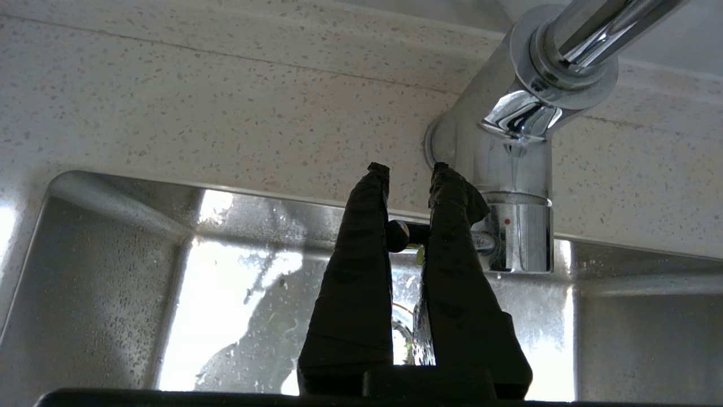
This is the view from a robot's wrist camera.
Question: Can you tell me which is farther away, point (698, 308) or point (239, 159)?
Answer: Point (698, 308)

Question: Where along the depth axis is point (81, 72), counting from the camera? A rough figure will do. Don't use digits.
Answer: Nine inches

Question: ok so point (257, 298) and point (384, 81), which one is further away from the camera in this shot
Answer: Point (257, 298)

